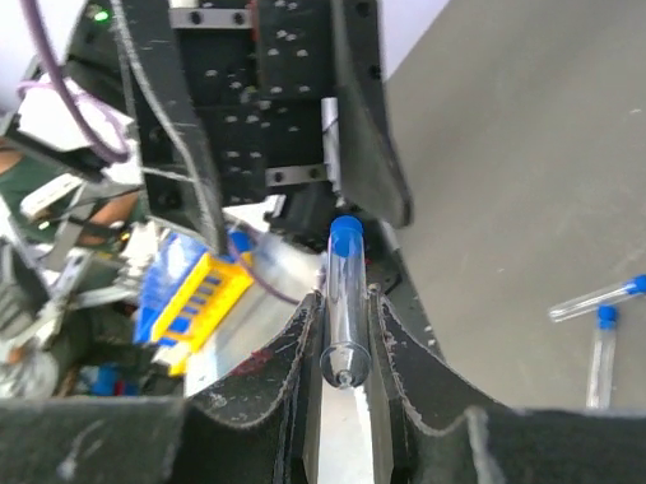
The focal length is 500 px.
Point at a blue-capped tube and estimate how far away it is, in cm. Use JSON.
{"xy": [345, 353], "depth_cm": 11.6}
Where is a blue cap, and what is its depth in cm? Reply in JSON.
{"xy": [345, 227], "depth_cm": 18.1}
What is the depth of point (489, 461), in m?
0.032
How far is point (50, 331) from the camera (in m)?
2.716
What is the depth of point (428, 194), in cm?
62.1
